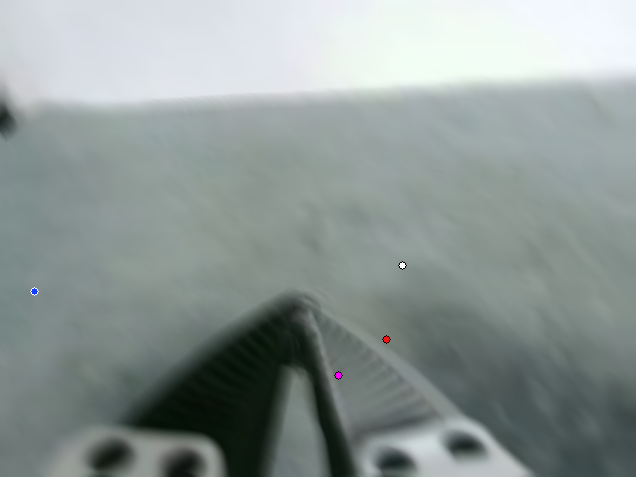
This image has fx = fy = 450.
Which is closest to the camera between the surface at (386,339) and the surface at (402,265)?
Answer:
Going with the surface at (386,339).
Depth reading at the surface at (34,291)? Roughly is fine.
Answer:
The camera is 25 centimeters from the surface at (34,291).
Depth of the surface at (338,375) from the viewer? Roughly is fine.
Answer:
Looks like 10 centimeters.
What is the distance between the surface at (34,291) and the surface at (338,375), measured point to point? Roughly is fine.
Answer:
Looks like 22 centimeters.
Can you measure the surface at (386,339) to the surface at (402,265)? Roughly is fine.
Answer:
It comes to 5 centimeters.
